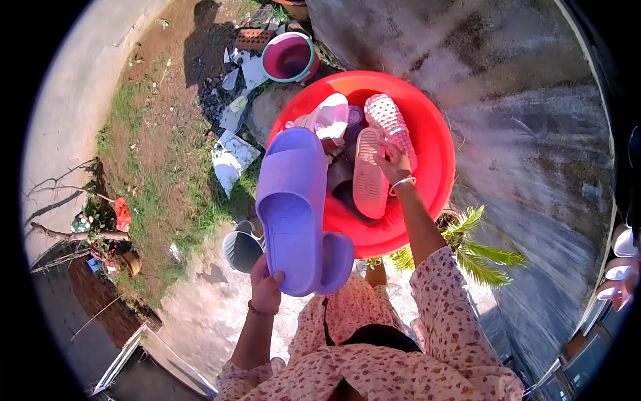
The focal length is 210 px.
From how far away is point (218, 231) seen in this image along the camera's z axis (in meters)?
1.288

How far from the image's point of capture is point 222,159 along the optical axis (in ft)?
3.743

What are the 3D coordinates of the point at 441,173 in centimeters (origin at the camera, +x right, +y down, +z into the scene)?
(28.0, -7.2, 48.6)

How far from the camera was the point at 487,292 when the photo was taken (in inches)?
54.69

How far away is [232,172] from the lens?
45.22 inches

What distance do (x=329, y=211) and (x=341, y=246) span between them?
38.9 cm

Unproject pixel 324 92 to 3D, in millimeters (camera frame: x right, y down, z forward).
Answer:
(-31, -324, 559)

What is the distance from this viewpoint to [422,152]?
59.6 cm

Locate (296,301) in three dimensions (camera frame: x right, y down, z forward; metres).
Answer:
(-0.300, 0.785, 1.450)

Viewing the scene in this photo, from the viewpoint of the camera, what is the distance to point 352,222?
27.03 inches

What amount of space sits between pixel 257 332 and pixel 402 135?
0.644 metres

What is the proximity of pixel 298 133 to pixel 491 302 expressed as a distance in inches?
87.24

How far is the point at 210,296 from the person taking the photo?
1.524 metres

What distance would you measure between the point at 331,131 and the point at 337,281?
0.463m

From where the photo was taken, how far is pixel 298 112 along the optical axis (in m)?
0.561

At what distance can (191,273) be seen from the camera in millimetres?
1452

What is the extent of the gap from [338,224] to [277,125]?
0.367 meters

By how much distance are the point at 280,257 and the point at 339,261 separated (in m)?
0.095
